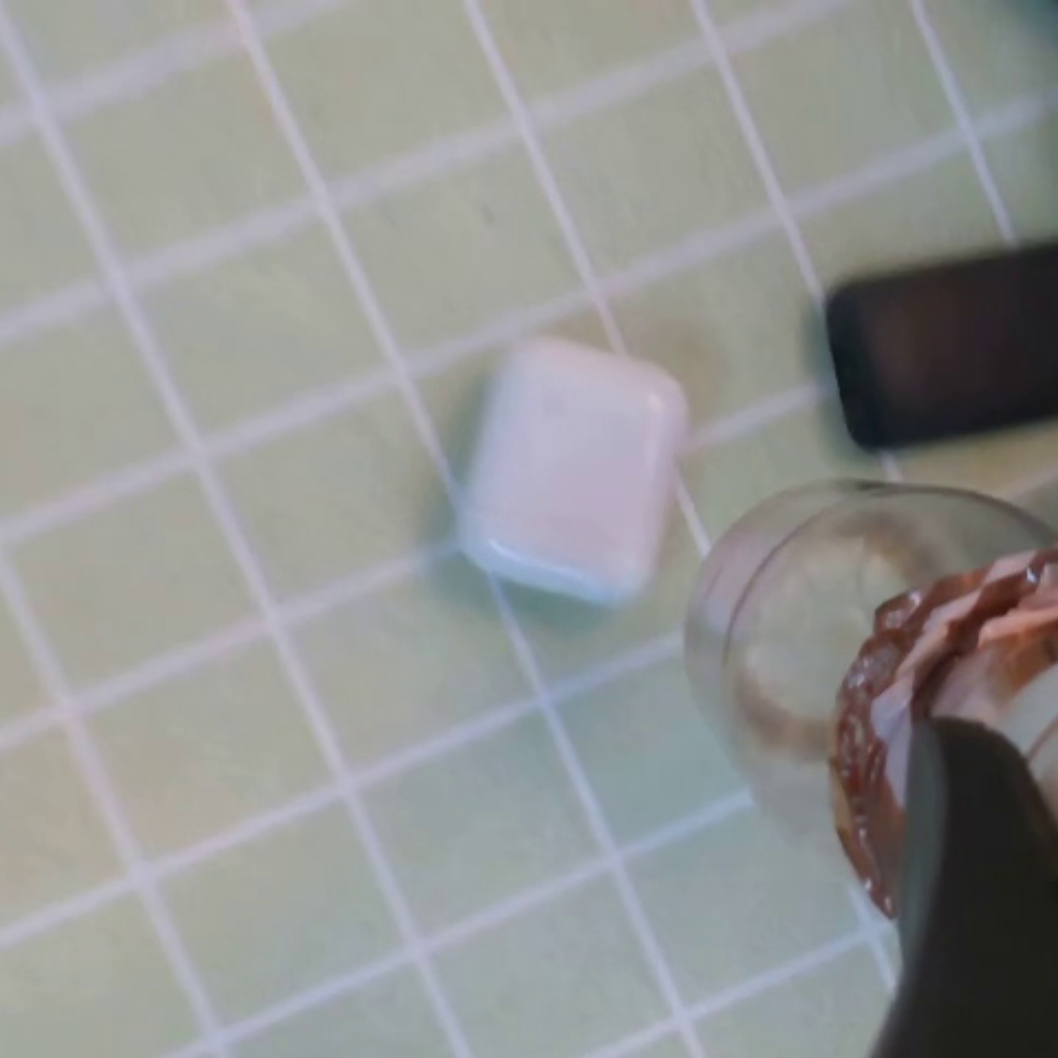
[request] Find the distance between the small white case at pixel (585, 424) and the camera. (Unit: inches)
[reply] 11.2 inches
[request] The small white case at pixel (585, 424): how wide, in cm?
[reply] 4.3 centimetres
